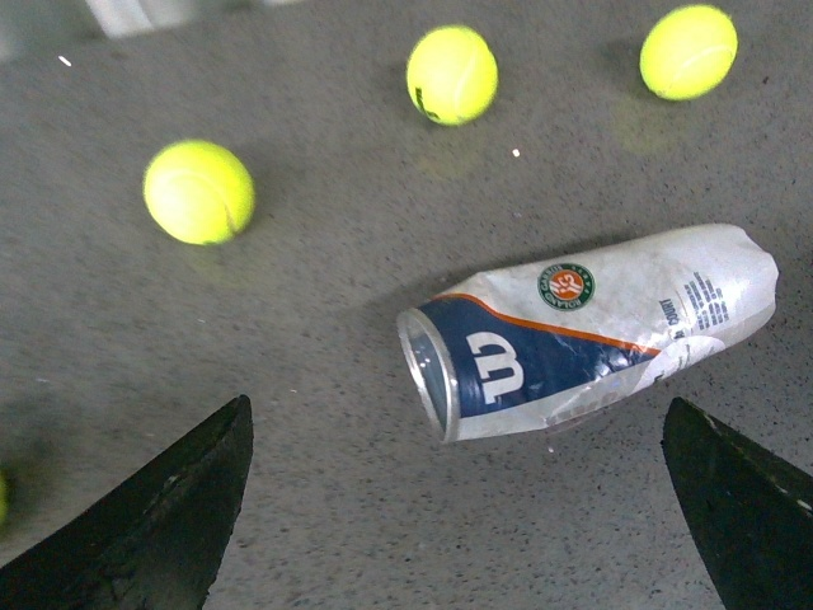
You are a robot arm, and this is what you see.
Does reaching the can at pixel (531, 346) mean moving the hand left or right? Right, judging by the image.
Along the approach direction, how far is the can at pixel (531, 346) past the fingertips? Around 131 millimeters to go.
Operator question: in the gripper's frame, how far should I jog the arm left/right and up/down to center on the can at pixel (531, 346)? It's 54 millimeters right and 70 millimeters down in the gripper's frame.
